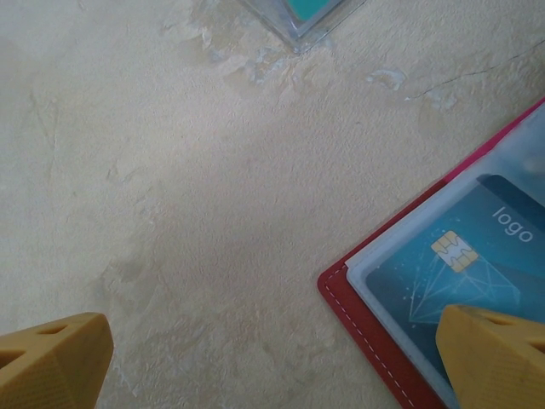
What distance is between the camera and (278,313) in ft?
0.411

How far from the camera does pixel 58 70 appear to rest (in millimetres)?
229

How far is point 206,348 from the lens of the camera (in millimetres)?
132

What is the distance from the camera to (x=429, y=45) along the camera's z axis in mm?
132

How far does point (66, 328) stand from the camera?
81mm

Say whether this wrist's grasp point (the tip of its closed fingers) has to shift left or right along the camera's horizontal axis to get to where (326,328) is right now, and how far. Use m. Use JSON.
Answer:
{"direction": "right", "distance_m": 0.020}

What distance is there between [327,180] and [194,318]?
0.259 feet

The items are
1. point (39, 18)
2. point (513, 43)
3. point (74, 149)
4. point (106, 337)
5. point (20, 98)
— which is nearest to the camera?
point (106, 337)

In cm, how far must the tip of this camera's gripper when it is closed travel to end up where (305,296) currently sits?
3.2

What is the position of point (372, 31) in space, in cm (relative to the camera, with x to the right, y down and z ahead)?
(4.5, -7.4, 14.4)

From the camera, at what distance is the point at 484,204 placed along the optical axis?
0.331 feet

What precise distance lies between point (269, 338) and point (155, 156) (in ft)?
0.349

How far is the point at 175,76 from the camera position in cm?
18.3

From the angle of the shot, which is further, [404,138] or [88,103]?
[88,103]

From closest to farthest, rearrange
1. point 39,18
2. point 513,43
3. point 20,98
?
point 513,43, point 20,98, point 39,18

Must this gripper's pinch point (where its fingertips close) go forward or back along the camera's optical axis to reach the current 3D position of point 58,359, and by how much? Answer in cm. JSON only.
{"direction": "back", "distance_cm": 2.1}

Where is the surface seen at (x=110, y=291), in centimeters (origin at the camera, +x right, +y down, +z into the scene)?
(-7.6, 4.3, 15.8)

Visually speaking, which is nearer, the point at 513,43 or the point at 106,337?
the point at 106,337

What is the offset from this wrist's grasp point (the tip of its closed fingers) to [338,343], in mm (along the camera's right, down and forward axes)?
(23, 15, 21)

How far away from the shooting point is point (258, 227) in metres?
0.138

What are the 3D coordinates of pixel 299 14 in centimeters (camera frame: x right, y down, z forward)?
(1.3, -8.4, 14.7)

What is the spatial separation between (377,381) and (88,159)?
0.183 m

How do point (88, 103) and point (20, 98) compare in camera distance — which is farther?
point (20, 98)

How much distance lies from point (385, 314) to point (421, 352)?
15mm

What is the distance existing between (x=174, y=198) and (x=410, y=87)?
114 mm

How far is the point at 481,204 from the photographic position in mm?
101
